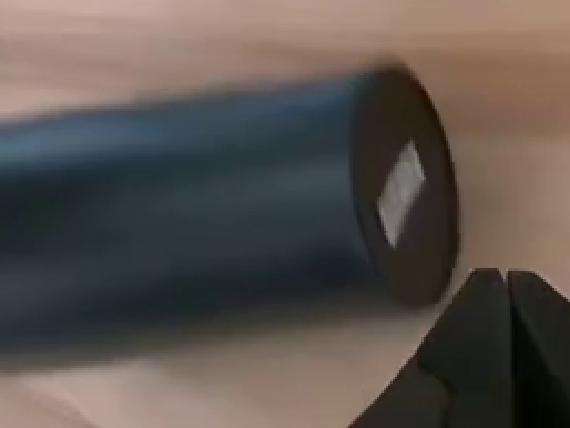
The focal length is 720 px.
(1) Estimate the real-world distance between the spot at [391, 338] and the spot at [349, 293]. Use inches. No need to be exact.
Solution: Approximately 2 inches
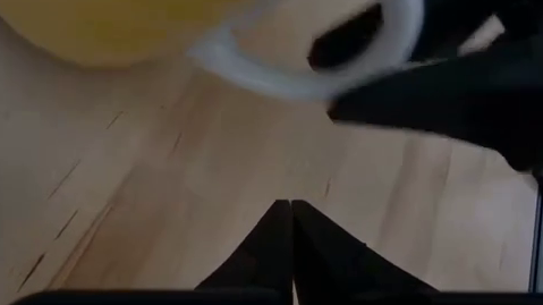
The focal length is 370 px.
(2) Estimate the real-world distance between the spot at [523, 201] and the spot at [88, 251]. Use inches. No need to be exact.
Solution: Approximately 14 inches
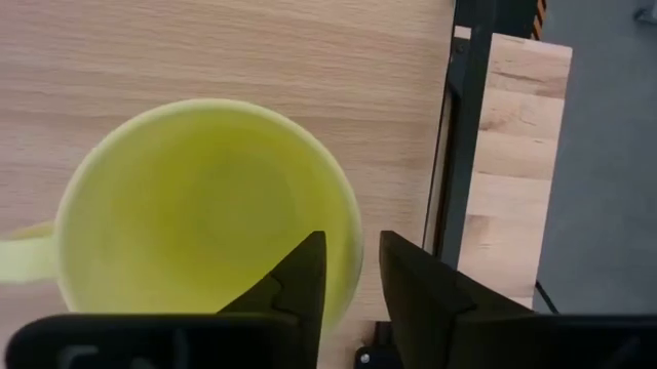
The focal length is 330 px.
(3) Estimate the real-world distance between the spot at [410, 205] and the spot at [647, 65]. Use inches. No need to be exact.
Solution: Approximately 67 inches
